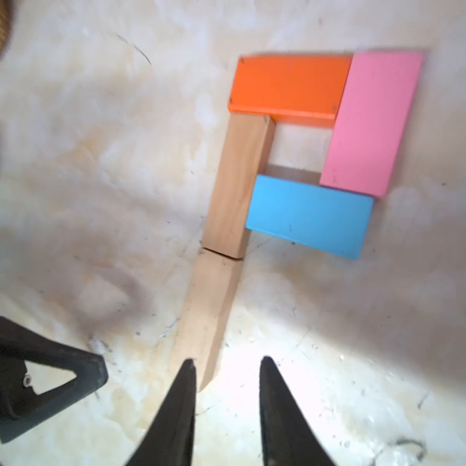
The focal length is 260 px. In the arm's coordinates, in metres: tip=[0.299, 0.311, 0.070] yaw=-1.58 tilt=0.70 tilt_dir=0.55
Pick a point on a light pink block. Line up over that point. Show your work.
Light pink block: at (371, 120)
Where the gripper would land: (266, 335)
Offset right in the image ≈ 0.055 m
Offset up in the image ≈ 0.100 m
Image right, in the arm's axes = (cos(yaw), sin(yaw)) = (cos(-1.58), sin(-1.58)) = (-0.009, -1.000)
Image up, in the arm's axes = (-sin(yaw), cos(yaw)) = (1.000, -0.009)
Move = offset right × image right + offset up × image up = 0.055 × (-0.009, -1.000) + 0.100 × (1.000, -0.009) = (0.100, -0.056) m
Target = tip + move = (0.299, 0.311) + (0.100, -0.056) = (0.399, 0.255) m
Distance to move = √(0.100² + (-0.056)²) = 0.115 m
Lined up to begin with (within 0.02 m)? 0.115 ≥ 0.02, so no
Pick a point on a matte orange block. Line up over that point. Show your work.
Matte orange block: at (287, 86)
Where the gripper would land: (266, 335)
Offset right in the image ≈ 0.018 m
Offset up in the image ≈ 0.125 m
Image right, in the arm's axes = (cos(yaw), sin(yaw)) = (cos(-1.58), sin(-1.58)) = (-0.009, -1.000)
Image up, in the arm's axes = (-sin(yaw), cos(yaw)) = (1.000, -0.009)
Move = offset right × image right + offset up × image up = 0.018 × (-0.009, -1.000) + 0.125 × (1.000, -0.009) = (0.125, -0.019) m
Target = tip + move = (0.299, 0.311) + (0.125, -0.019) = (0.424, 0.292) m
Distance to move = √(0.125² + (-0.019)²) = 0.126 m
Lined up to begin with (within 0.02 m)? 0.126 ≥ 0.02, so no
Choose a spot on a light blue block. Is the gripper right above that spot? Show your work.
Light blue block: at (310, 214)
Where the gripper would land: (266, 335)
Offset right in the image ≈ 0.027 m
Offset up in the image ≈ 0.061 m
Image right, in the arm's axes = (cos(yaw), sin(yaw)) = (cos(-1.58), sin(-1.58)) = (-0.009, -1.000)
Image up, in the arm's axes = (-sin(yaw), cos(yaw)) = (1.000, -0.009)
Move = offset right × image right + offset up × image up = 0.027 × (-0.009, -1.000) + 0.061 × (1.000, -0.009) = (0.061, -0.028) m
Target = tip + move = (0.299, 0.311) + (0.061, -0.028) = (0.360, 0.283) m
Distance to move = √(0.061² + (-0.028)²) = 0.067 m
Lined up (within 0.02 m)? 0.067 ≥ 0.02, so no
